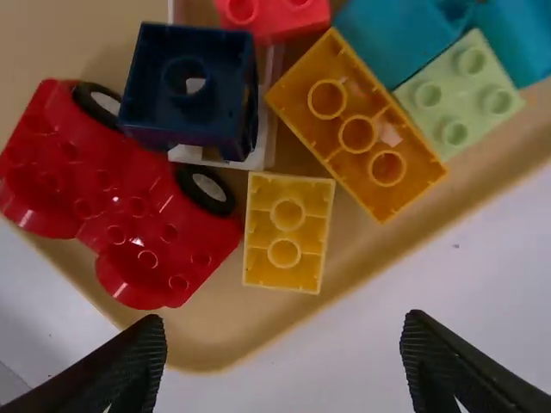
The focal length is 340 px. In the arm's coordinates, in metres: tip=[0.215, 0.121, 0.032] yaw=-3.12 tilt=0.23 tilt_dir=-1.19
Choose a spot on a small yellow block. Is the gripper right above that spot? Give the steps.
Small yellow block: at (287, 231)
Spot straight below the gripper: (292, 270)
Offset right in the image ~ -0.003 m
Offset up in the image ~ 0.016 m
Image right, in the arm's axes = (cos(yaw), sin(yaw)) = (cos(-3.12), sin(-3.12)) = (-1.000, -0.022)
Image up, in the arm's axes = (-sin(yaw), cos(yaw)) = (0.022, -1.000)
Move = offset right * image right + offset up * image up = -0.003 * (-1.000, -0.022) + 0.016 * (0.022, -1.000) = (0.003, -0.016) m
New position = tip + move = (0.215, 0.121) + (0.003, -0.016) = (0.218, 0.105) m
Length of the move = sqrt(0.003**2 + (-0.016)**2) = 0.016 m
Lined up (within 0.02 m)? 0.016 < 0.02, so yes
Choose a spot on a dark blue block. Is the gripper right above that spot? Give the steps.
Dark blue block: at (154, 128)
Spot straight below the gripper: (292, 270)
Offset right in the image ~ -0.037 m
Offset up in the image ~ 0.056 m
Image right, in the arm's axes = (cos(yaw), sin(yaw)) = (cos(-3.12), sin(-3.12)) = (-1.000, -0.022)
Image up, in the arm's axes = (-sin(yaw), cos(yaw)) = (0.022, -1.000)
Move = offset right * image right + offset up * image up = -0.037 * (-1.000, -0.022) + 0.056 * (0.022, -1.000) = (0.038, -0.055) m
New position = tip + move = (0.215, 0.121) + (0.038, -0.055) = (0.253, 0.066) m
Length of the move = sqrt(0.038**2 + (-0.055)**2) = 0.067 m
Lined up (within 0.02 m)? 0.067 >= 0.02, so no
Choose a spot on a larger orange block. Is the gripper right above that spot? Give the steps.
Larger orange block: at (361, 113)
Spot straight below the gripper: (292, 270)
Offset right in the image ~ 0.023 m
Offset up in the image ~ 0.061 m
Image right, in the arm's axes = (cos(yaw), sin(yaw)) = (cos(-3.12), sin(-3.12)) = (-1.000, -0.022)
Image up, in the arm's axes = (-sin(yaw), cos(yaw)) = (0.022, -1.000)
Move = offset right * image right + offset up * image up = 0.023 * (-1.000, -0.022) + 0.061 * (0.022, -1.000) = (-0.022, -0.062) m
New position = tip + move = (0.215, 0.121) + (-0.022, -0.062) = (0.193, 0.059) m
Length of the move = sqrt((-0.022)**2 + (-0.062)**2) = 0.066 m
Lined up (within 0.02 m)? 0.066 >= 0.02, so no
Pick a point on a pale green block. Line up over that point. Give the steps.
Pale green block: at (469, 83)
Spot straight below the gripper: (292, 270)
Offset right in the image ~ 0.058 m
Offset up in the image ~ 0.070 m
Image right, in the arm's axes = (cos(yaw), sin(yaw)) = (cos(-3.12), sin(-3.12)) = (-1.000, -0.022)
Image up, in the arm's axes = (-sin(yaw), cos(yaw)) = (0.022, -1.000)
Move = offset right * image right + offset up * image up = 0.058 * (-1.000, -0.022) + 0.070 * (0.022, -1.000) = (-0.056, -0.071) m
New position = tip + move = (0.215, 0.121) + (-0.056, -0.071) = (0.159, 0.050) m
Length of the move = sqrt((-0.056)**2 + (-0.071)**2) = 0.090 m
Lined up before the move (within 0.02 m)? 0.090 >= 0.02, so no
